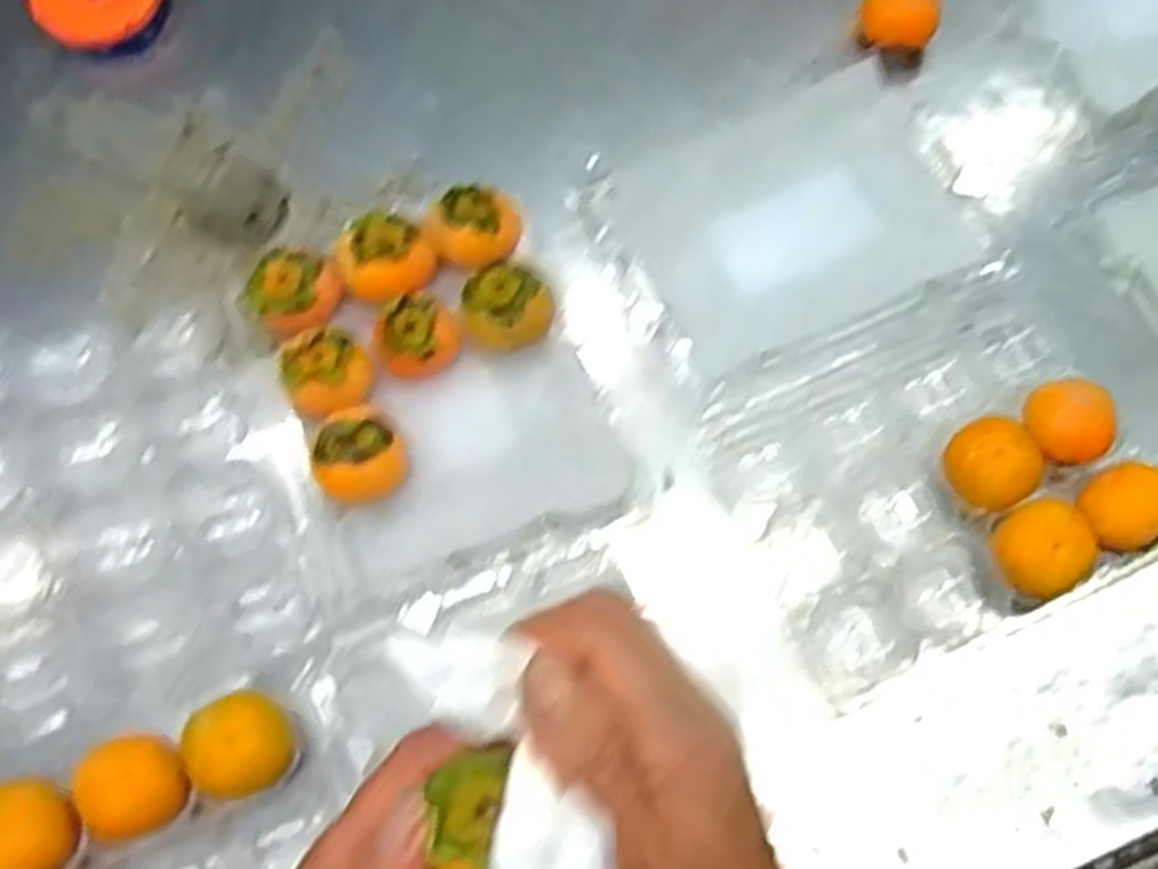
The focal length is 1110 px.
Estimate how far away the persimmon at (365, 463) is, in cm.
59.1
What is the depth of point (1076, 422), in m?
0.594
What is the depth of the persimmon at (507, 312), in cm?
61.8
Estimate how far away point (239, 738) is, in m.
0.518
